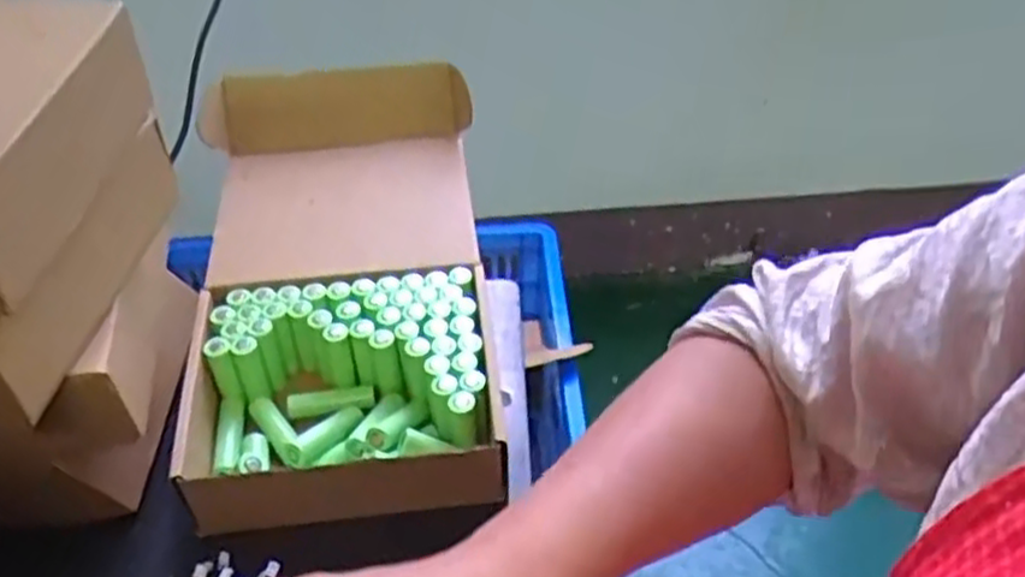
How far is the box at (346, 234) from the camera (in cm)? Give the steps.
Endpoints: (331, 70), (331, 521)
Actual size ≈ 27.3 cm
Apparent size = 521 - 70 = 451 px
Focal length ≈ 850 px
Distance = focal length · actual size / apparent size = 850 · 27.3 / 451 = 51.5 cm
